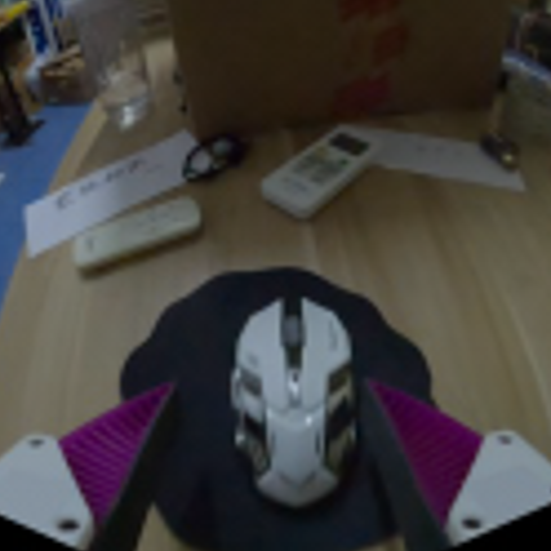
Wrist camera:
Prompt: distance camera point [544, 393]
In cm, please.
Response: That's 21.7 cm.

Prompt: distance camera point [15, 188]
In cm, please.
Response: That's 161.0 cm.

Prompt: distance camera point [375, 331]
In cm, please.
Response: That's 26.1 cm.

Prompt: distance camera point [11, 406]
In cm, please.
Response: That's 23.3 cm.

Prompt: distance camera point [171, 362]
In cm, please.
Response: That's 25.6 cm.

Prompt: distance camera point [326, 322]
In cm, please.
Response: That's 21.1 cm.

